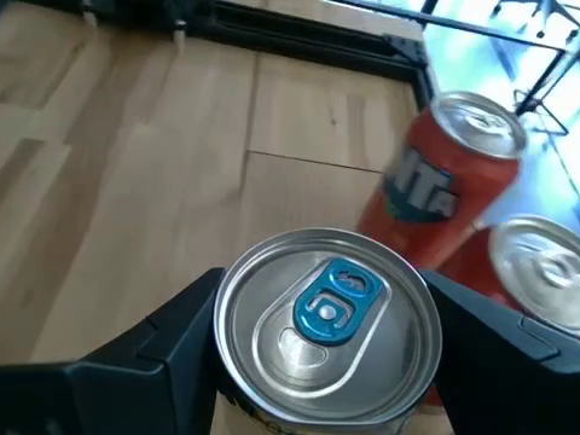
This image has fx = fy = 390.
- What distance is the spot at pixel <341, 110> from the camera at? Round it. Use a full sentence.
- In camera coordinates, the spot at pixel <341, 110> has a depth of 47 cm.
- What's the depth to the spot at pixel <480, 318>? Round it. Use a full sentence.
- The spot at pixel <480, 318> has a depth from the camera of 7 cm.
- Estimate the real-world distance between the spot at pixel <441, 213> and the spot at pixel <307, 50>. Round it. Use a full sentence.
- The direct distance between the spot at pixel <441, 213> and the spot at pixel <307, 50> works out to 38 cm.
